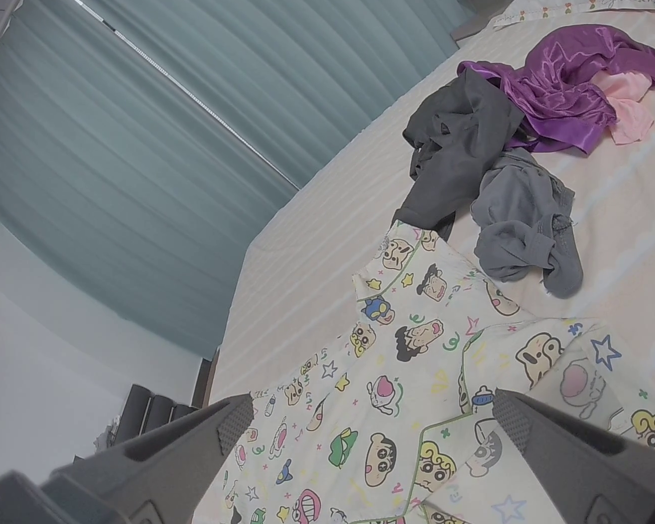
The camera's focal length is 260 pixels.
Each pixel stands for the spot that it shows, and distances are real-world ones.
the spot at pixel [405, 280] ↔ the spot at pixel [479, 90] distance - 11 inches.
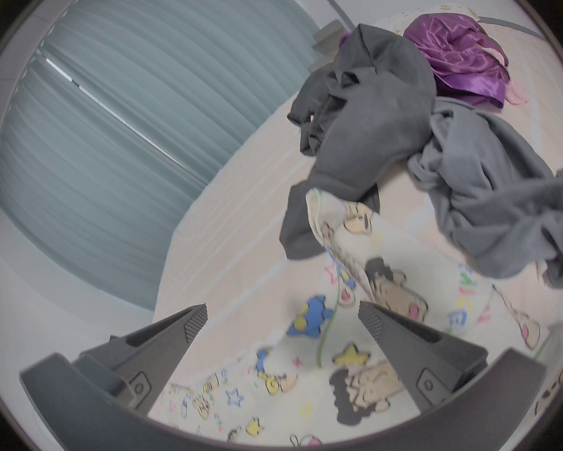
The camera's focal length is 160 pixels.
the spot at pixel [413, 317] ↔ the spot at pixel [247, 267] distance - 8 inches.
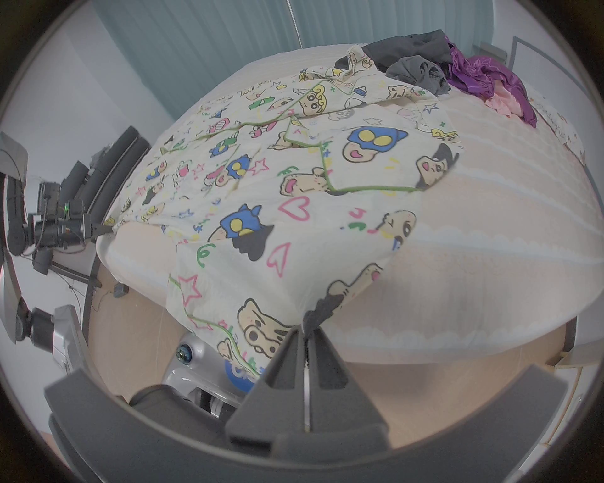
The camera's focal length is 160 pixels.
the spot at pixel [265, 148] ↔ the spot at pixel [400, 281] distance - 8 inches.
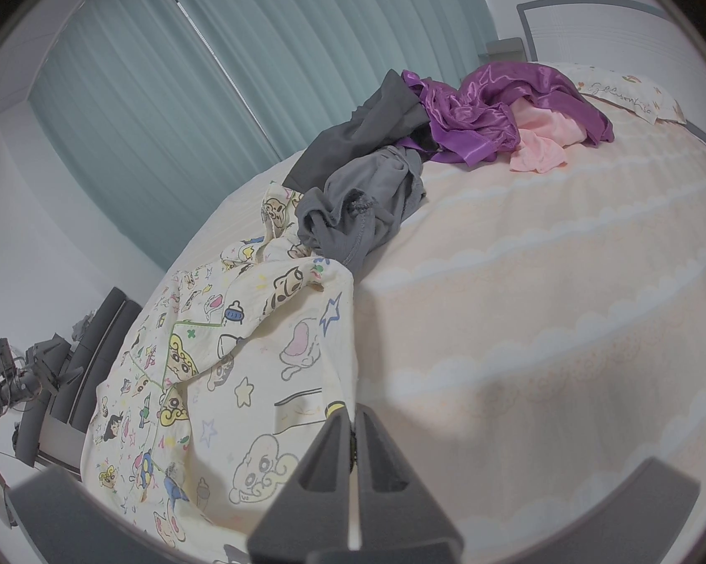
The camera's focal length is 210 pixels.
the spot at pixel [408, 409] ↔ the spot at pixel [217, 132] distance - 67 inches.
